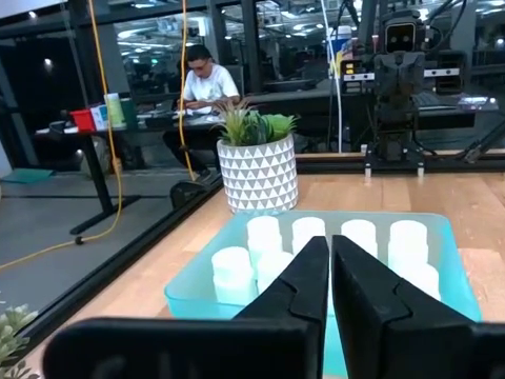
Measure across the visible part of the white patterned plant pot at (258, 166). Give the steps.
Physical span ≈ 12.2 cm
Opposite edges: (223, 177), (296, 172)
Span in pixels = √((296 - 223)² + (177 - 172)²) = 73 px
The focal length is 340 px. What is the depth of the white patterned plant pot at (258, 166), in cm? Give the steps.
Distance = focal length · physical span / span in pixels = 340 · 12.2 / 73 = 56.8 cm
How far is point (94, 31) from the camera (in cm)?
321.0
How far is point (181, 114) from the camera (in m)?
2.134
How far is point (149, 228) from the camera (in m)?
0.542
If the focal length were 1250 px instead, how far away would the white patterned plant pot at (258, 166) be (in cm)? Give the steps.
Distance = focal length · physical span / span in pixels = 1250 · 12.2 / 73 = 208.9 cm
